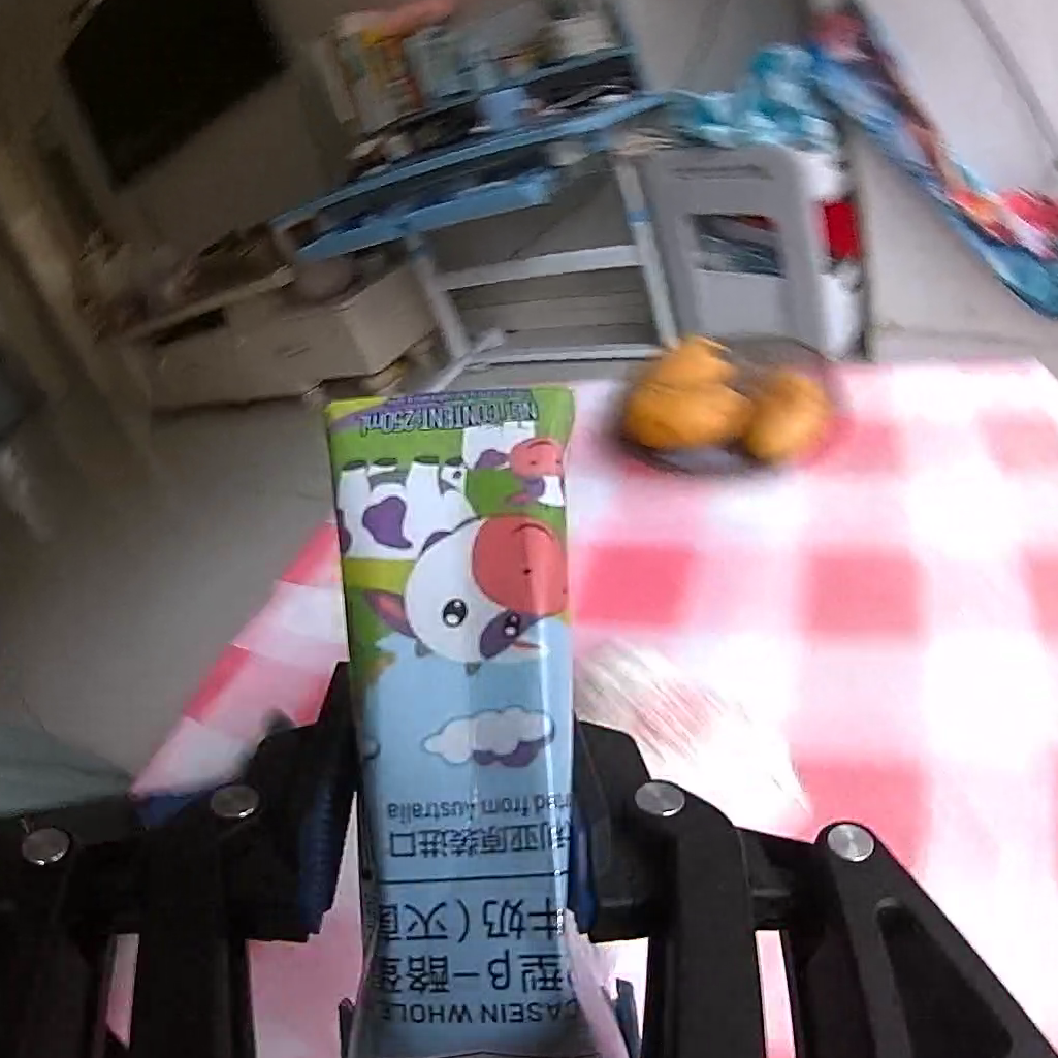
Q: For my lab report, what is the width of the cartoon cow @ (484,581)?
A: 2.4 centimeters
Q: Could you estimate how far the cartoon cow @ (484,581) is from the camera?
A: 8.4 centimeters
